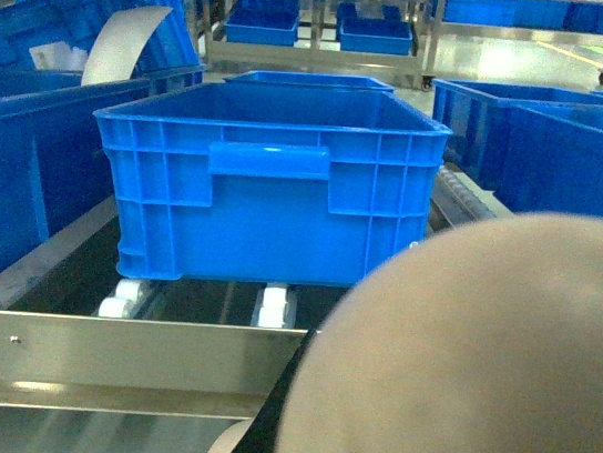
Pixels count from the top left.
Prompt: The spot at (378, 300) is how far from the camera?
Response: approximately 0.074 m

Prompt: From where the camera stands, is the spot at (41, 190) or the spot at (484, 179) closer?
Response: the spot at (41, 190)

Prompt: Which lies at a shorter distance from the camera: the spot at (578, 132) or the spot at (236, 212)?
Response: the spot at (236, 212)

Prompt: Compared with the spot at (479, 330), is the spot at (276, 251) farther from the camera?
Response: yep

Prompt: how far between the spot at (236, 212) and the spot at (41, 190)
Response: approximately 0.222 m

